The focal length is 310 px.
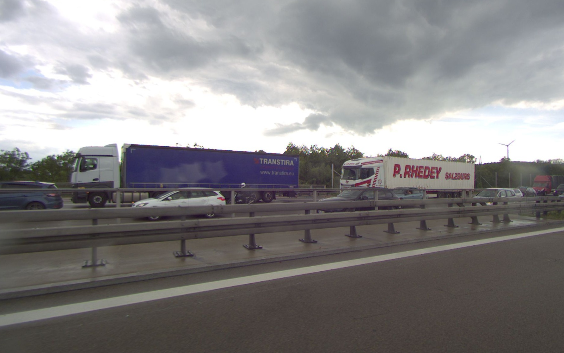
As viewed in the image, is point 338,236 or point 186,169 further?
point 186,169

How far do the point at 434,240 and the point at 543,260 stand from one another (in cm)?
201

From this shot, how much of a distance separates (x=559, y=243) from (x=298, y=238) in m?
6.06

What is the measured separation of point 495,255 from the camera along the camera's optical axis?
18.9 feet

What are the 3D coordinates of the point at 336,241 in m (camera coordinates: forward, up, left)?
(6.78, -1.36, -1.19)

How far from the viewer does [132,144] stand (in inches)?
821

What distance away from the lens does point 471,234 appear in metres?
8.07

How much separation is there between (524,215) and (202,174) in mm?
19028

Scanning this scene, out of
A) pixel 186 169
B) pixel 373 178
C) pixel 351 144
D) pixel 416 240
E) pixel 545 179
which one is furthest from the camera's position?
pixel 351 144

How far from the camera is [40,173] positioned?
62318mm

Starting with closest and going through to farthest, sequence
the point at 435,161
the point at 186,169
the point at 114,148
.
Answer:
1. the point at 114,148
2. the point at 186,169
3. the point at 435,161

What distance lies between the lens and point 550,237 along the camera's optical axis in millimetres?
7710

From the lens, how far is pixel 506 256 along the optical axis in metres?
5.80

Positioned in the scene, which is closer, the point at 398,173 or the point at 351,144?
the point at 398,173

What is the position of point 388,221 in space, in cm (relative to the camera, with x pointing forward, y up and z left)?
(919, -128, -318)

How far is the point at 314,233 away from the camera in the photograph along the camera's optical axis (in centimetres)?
716

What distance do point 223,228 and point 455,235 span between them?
19.6 ft

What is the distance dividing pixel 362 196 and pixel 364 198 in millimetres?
82

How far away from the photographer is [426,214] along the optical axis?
8437mm

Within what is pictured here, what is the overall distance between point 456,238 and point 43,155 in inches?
2893

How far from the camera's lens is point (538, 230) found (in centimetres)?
851

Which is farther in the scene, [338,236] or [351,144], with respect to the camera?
[351,144]

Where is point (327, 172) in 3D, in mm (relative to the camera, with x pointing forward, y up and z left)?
(48219, 680, -7027)
